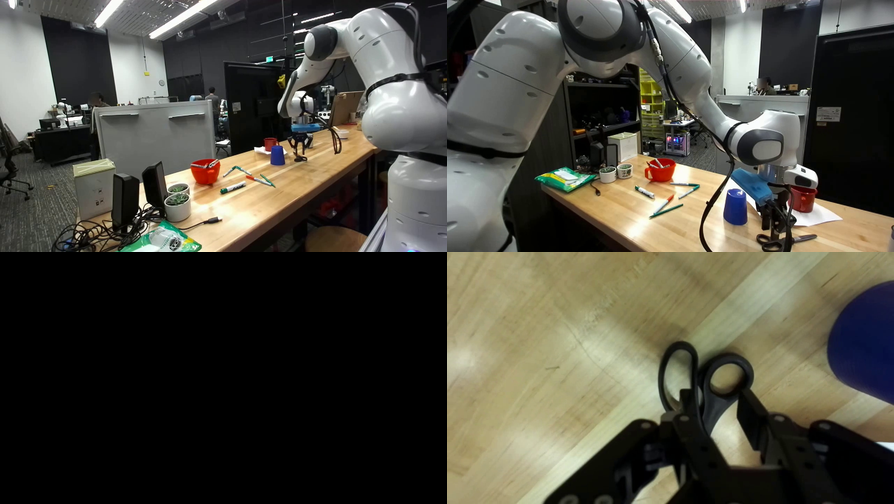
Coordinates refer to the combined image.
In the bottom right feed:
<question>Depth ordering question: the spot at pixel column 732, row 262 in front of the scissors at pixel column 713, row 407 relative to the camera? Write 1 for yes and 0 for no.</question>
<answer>1</answer>
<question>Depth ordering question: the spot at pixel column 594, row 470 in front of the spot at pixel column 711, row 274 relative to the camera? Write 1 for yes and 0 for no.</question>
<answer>1</answer>
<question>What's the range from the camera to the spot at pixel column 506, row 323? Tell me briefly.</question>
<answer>Maybe 18.6 cm.</answer>
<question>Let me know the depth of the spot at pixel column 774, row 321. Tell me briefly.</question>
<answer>18.6 cm or so.</answer>
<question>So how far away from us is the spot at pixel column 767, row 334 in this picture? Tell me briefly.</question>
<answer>19.0 cm.</answer>
